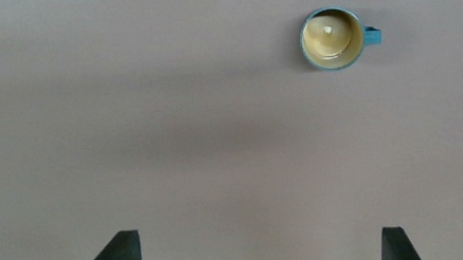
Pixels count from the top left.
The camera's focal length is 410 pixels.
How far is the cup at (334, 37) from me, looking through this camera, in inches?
23.9 in

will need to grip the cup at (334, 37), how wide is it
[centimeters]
9.3 cm

